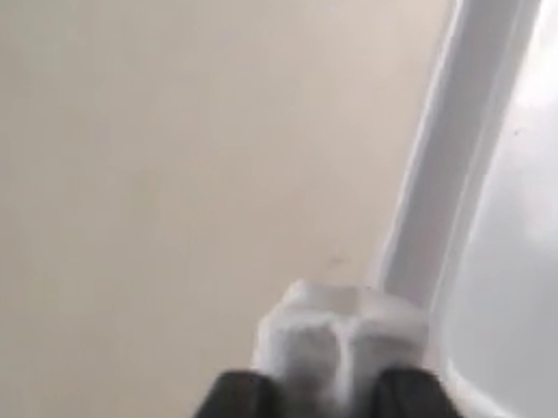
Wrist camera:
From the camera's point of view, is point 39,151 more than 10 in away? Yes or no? yes
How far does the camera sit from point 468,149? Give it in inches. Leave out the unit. 9.4
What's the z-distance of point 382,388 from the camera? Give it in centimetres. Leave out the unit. 11.2
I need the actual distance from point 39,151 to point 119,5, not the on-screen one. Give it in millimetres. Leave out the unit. 73
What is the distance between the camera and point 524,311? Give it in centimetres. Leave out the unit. 22.6
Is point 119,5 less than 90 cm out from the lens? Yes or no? yes
